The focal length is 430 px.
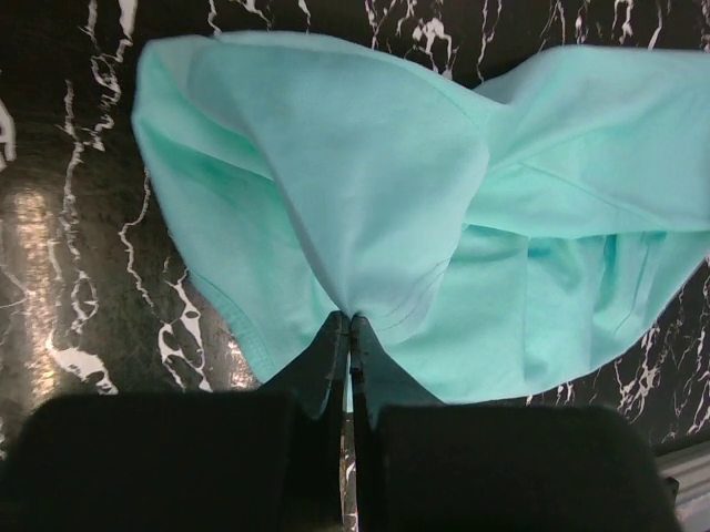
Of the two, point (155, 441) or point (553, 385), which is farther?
point (553, 385)

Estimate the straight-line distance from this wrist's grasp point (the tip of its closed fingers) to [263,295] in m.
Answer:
0.11

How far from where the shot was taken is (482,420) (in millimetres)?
33

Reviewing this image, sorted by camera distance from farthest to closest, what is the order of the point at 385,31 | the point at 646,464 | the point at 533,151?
the point at 533,151, the point at 385,31, the point at 646,464

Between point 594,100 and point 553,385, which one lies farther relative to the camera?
point 553,385

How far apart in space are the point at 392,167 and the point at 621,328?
29.4cm

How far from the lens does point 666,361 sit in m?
0.49

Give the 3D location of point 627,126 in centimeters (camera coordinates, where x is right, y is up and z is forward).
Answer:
(22.4, 11.9, 35.4)

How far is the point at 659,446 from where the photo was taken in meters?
0.53

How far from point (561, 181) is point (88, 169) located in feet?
1.05

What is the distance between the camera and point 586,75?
1.063ft

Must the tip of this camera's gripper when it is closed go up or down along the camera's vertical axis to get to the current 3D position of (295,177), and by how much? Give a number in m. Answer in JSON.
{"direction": "up", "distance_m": 0.063}

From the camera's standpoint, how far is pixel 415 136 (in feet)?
0.82

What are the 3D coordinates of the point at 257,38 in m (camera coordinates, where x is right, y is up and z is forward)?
(-0.050, 0.117, 0.217)

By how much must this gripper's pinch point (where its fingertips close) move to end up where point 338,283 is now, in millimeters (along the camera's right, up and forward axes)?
(-5, 14, 26)

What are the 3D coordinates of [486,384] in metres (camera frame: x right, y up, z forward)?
(0.100, -0.088, 0.333)

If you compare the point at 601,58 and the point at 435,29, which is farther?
the point at 601,58

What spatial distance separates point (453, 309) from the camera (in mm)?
317

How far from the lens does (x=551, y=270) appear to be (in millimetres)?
351

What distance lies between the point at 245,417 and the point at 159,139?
21.4cm

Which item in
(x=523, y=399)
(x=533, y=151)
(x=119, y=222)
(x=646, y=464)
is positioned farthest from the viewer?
(x=523, y=399)

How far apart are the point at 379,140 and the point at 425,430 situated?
0.22m

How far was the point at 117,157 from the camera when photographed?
224 millimetres

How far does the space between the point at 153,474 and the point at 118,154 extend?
0.23 meters

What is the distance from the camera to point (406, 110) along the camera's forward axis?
0.25 metres

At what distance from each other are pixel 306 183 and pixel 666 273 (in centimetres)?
36.9

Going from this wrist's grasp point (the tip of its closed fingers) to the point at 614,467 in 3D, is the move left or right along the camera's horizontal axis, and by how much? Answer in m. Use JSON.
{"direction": "right", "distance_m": 0.021}
